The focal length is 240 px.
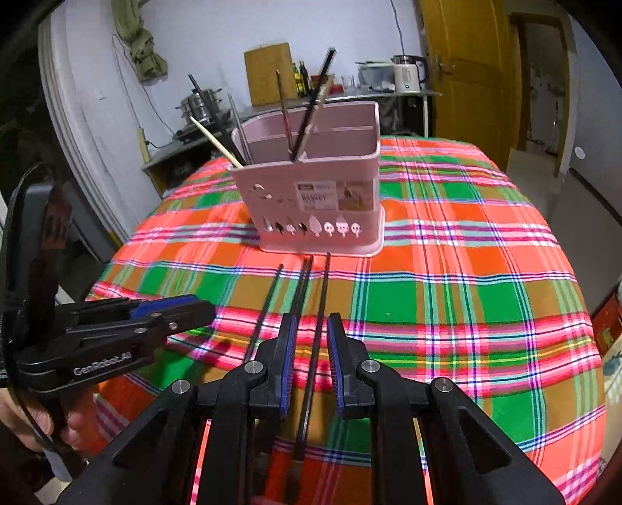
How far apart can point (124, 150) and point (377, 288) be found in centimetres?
152.2

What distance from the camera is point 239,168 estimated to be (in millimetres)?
212

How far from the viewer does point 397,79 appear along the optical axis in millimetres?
1007

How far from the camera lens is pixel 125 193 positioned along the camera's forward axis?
1048 millimetres

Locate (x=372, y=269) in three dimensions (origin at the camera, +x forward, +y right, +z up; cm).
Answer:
(23.5, 6.3, -0.9)

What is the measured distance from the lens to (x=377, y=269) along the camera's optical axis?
0.23 m

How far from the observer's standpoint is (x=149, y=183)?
4.034ft

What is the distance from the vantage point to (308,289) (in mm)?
233

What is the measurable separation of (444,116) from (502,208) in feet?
4.63

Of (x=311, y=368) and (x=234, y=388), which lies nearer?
(x=234, y=388)

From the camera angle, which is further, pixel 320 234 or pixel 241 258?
pixel 241 258

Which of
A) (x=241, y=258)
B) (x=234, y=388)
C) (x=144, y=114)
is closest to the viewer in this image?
(x=234, y=388)

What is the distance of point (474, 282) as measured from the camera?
0.19 metres

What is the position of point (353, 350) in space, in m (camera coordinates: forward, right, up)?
(0.091, 0.018, -0.036)

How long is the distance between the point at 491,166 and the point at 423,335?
0.39 metres

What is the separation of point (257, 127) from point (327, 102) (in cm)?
105.4

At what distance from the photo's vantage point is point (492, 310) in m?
0.17

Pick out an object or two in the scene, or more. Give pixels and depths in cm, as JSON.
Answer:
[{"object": "pink basket", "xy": [311, 194], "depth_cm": 21.5}]
